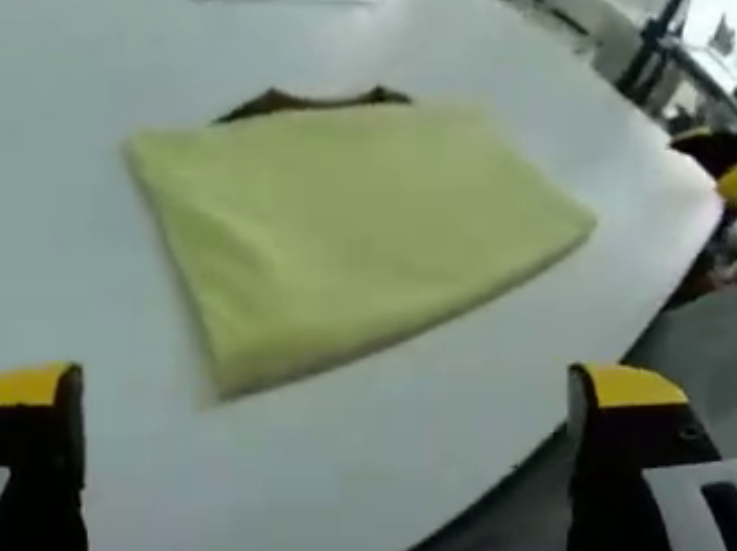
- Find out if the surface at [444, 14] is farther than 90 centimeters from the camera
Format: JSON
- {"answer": false}
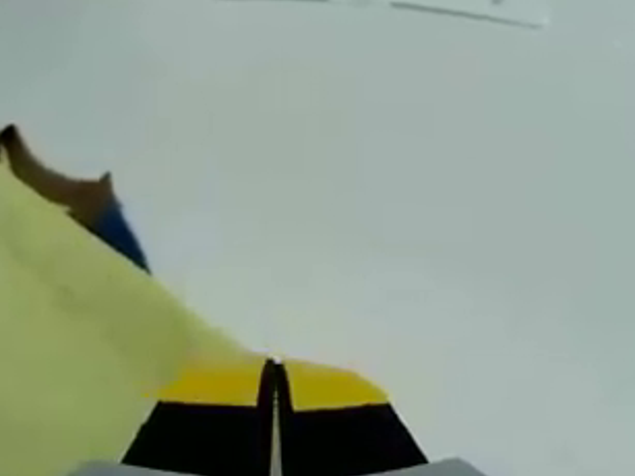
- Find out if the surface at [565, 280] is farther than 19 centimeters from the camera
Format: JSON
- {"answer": false}
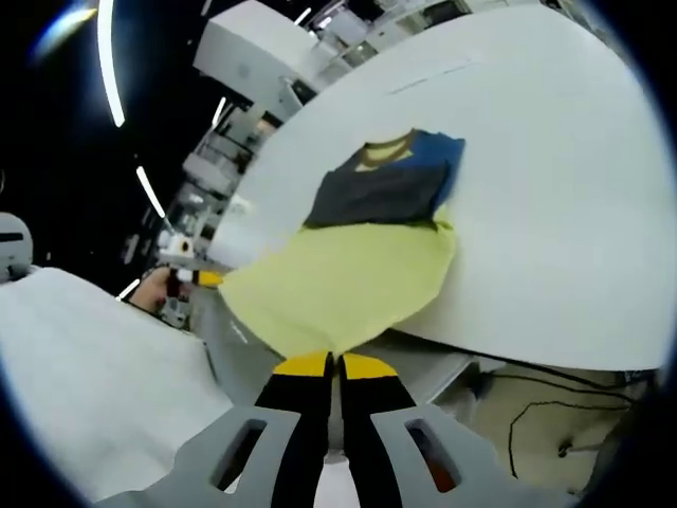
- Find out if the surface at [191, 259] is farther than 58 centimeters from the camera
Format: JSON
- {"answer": false}
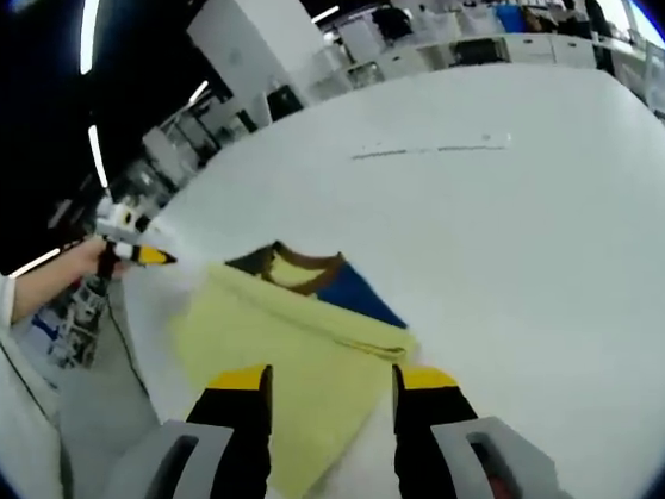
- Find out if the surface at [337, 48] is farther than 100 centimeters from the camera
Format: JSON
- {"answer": true}
